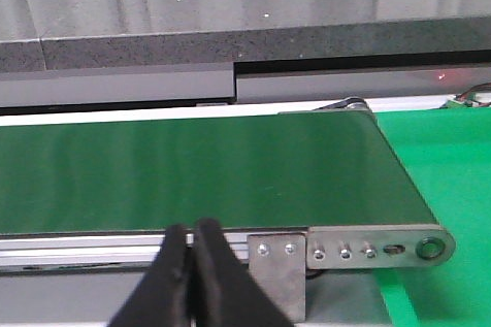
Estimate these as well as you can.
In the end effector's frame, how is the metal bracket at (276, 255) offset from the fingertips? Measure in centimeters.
right 4.8 cm, down 10.5 cm, forward 15.2 cm
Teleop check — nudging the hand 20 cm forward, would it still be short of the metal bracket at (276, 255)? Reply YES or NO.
NO
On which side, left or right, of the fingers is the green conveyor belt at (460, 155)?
right
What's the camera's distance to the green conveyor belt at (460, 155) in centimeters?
46.9 cm
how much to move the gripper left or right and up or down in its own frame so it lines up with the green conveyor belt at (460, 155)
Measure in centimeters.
right 24.4 cm, down 12.2 cm
